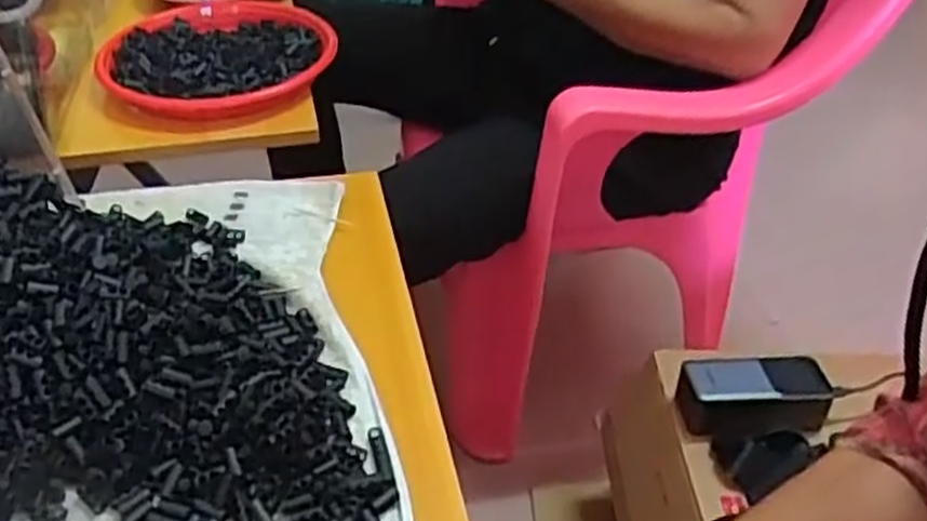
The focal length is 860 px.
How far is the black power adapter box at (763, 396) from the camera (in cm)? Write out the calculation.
Endpoints: (674, 400), (834, 394)
Actual size ≈ 15.4 cm
Size in the image = √((834 - 674)² + (400 - 394)²) = 160 px
Depth = focal length · actual size / size in the image = 860 · 15.4 / 160 = 82.8 cm
